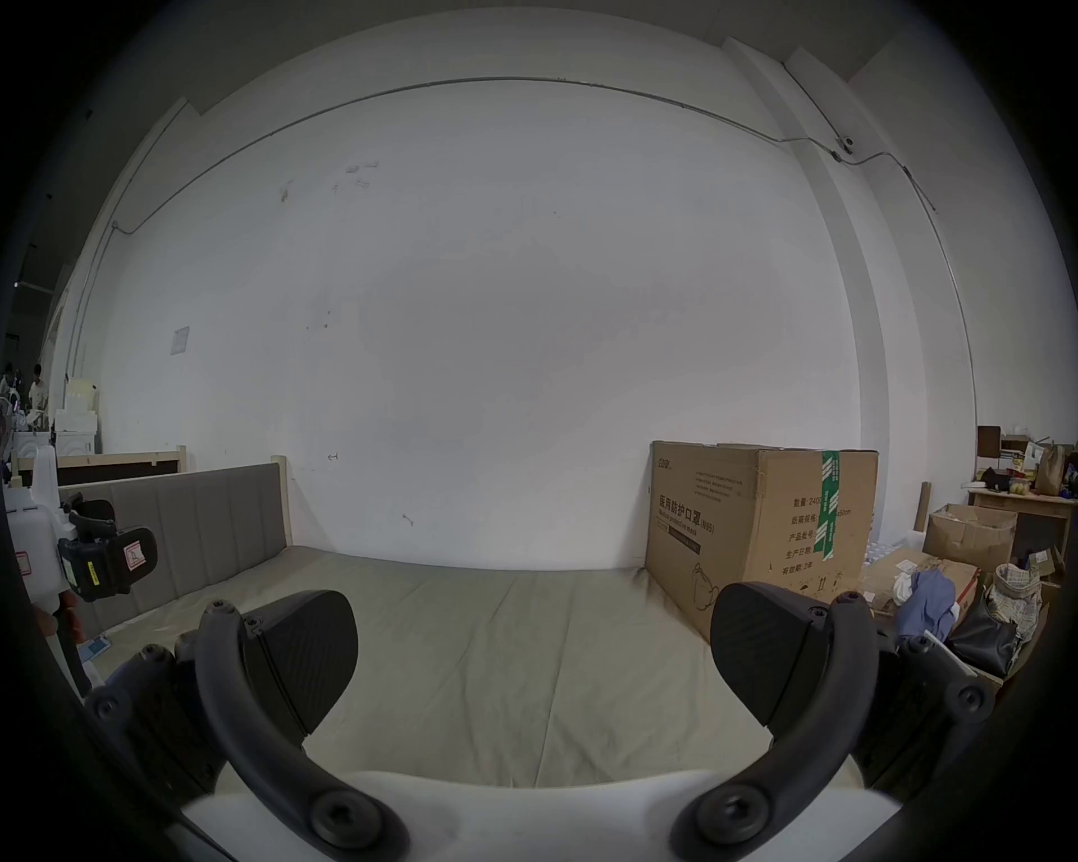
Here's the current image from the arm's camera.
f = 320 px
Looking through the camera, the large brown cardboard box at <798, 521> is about 21.7 in away.
